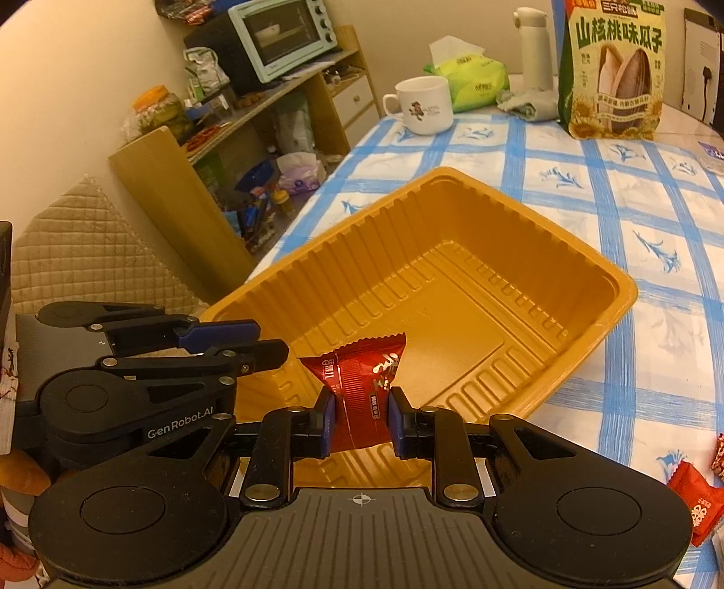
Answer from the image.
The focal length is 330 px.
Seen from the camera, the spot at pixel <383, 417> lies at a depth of 0.131 m.
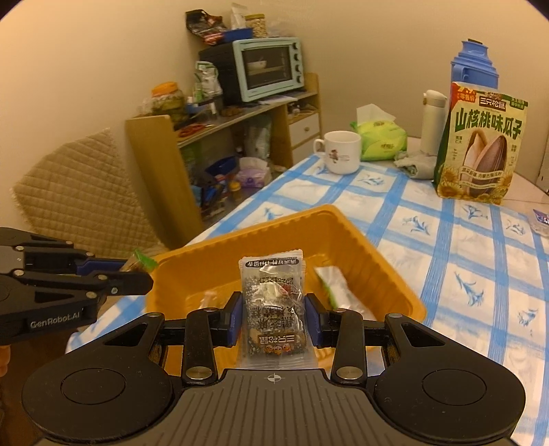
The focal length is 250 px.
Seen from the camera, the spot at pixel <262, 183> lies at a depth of 1.128 m.
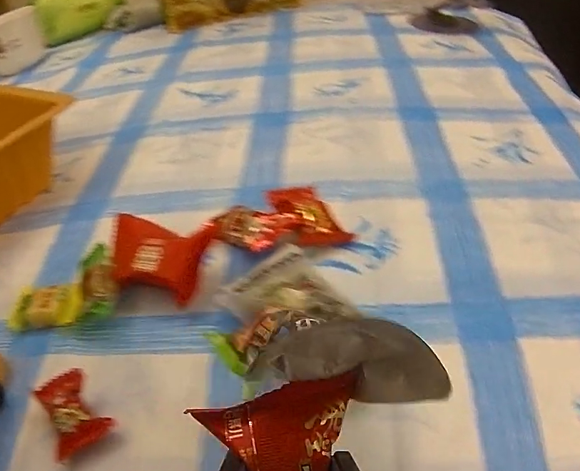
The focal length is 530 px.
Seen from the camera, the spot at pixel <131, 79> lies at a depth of 0.541 m.
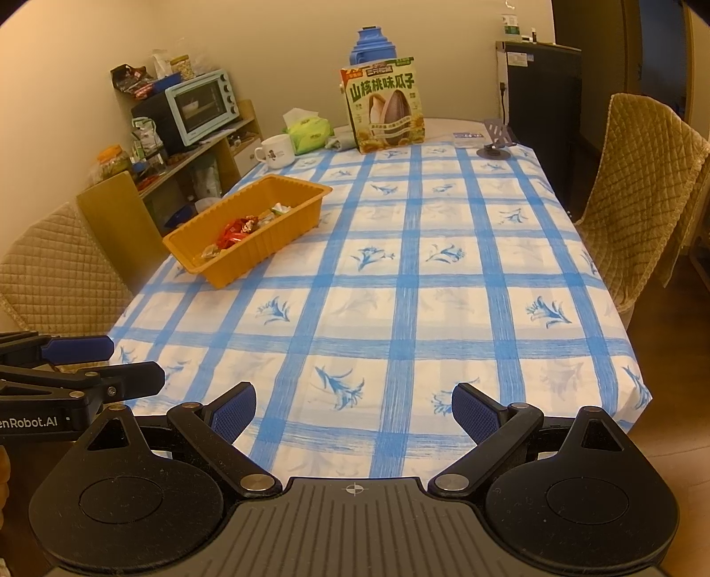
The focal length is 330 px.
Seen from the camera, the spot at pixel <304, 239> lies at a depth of 0.553 m.
